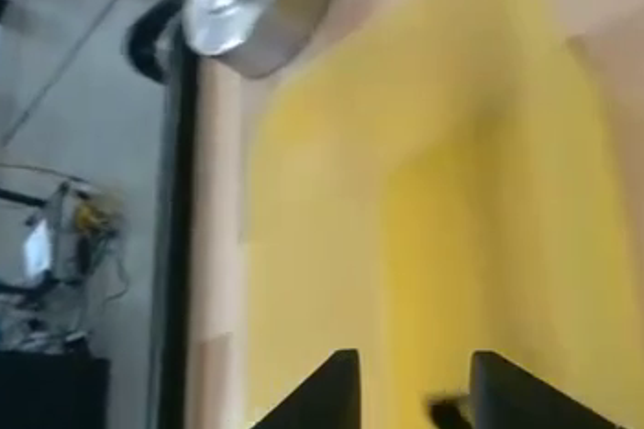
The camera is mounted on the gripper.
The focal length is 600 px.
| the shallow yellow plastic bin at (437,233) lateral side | right |
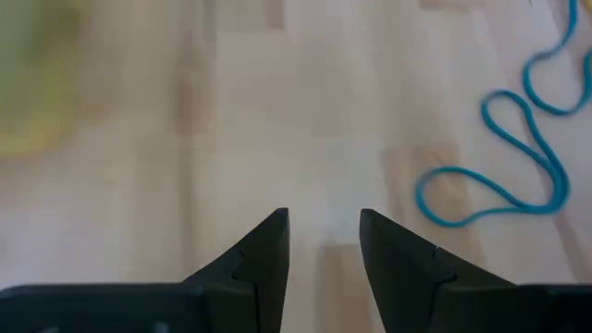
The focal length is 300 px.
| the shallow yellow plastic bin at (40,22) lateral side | left |
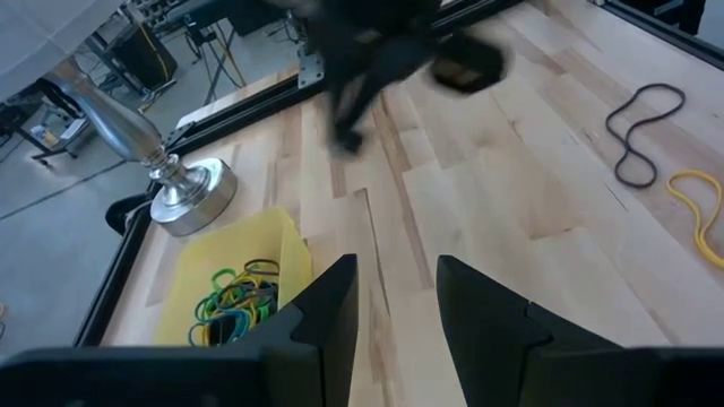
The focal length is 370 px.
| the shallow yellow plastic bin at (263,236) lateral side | left |
